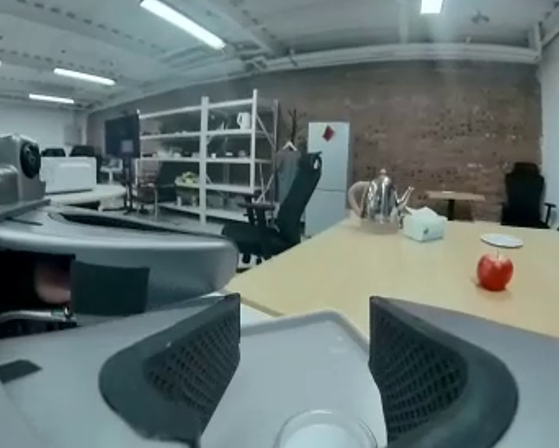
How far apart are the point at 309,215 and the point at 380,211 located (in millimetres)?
2169

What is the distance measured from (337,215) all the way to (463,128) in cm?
195.9

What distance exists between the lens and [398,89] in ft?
8.833

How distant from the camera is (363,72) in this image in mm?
2836

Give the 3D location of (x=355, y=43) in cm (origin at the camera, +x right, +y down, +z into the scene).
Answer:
(106.7, -257.9, 285.8)

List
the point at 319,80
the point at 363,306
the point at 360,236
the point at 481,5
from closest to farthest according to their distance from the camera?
the point at 363,306 < the point at 360,236 < the point at 481,5 < the point at 319,80

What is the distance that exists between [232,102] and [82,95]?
198.81 inches

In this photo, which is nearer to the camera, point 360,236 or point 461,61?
point 360,236

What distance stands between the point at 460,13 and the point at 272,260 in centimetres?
325.3

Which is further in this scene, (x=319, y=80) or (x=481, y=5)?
(x=319, y=80)

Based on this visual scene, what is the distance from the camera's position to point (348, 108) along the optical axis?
305.8 centimetres

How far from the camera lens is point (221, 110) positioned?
368.8 centimetres

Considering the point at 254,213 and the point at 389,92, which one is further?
the point at 389,92

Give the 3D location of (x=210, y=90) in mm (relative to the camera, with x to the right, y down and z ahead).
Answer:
(-1326, -2387, 4065)

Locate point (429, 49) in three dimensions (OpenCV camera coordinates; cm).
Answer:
(175.4, -200.8, 214.0)

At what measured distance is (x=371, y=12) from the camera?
2061mm

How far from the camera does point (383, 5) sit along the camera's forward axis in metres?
1.907

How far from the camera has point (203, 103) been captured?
3453 mm

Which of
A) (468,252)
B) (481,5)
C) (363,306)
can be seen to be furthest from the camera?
(481,5)

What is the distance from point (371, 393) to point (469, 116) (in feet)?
11.293

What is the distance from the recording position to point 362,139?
3076 millimetres

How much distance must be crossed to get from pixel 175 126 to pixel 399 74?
13.072 feet

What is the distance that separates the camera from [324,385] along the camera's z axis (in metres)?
0.242
